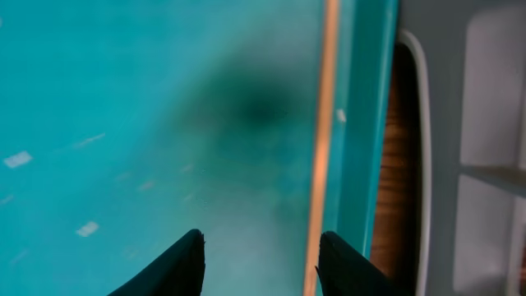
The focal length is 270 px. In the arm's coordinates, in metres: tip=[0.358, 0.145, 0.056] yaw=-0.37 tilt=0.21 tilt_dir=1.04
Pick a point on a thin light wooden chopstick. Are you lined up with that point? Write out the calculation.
Thin light wooden chopstick: pixel (324, 123)
Going straight down, the gripper lands at: (257, 187)
Error right in the image ≈ 0.034 m
Error up in the image ≈ 0.036 m
Image right, in the arm's axes = (cos(yaw), sin(yaw)) = (cos(-0.37), sin(-0.37)) = (0.932, -0.362)
Image up, in the arm's axes = (-sin(yaw), cos(yaw)) = (0.362, 0.932)
Move = error right * image right + error up * image up = 0.034 * (0.932, -0.362) + 0.036 * (0.362, 0.932) = (0.045, 0.021) m
New position = tip + move = (0.358, 0.145) + (0.045, 0.021) = (0.403, 0.166) m
Length of the move = sqrt(0.045^2 + 0.021^2) = 0.050 m
Lined up (within 0.02 m)? 0.050 >= 0.02, so no
